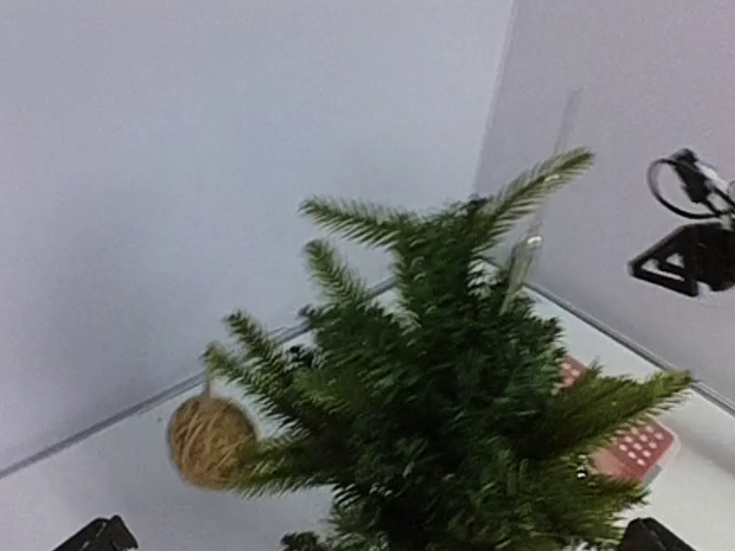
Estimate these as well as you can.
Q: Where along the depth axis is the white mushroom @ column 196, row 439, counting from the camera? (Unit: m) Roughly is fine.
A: Not in frame
Q: Give the pixel coordinates of a twine ball.
A: column 211, row 440
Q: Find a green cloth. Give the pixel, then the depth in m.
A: Not in view
Q: how far the surface at column 391, row 445 from the surface at column 346, row 218
(Unit: m) Roughly is fine.
A: 0.11 metres
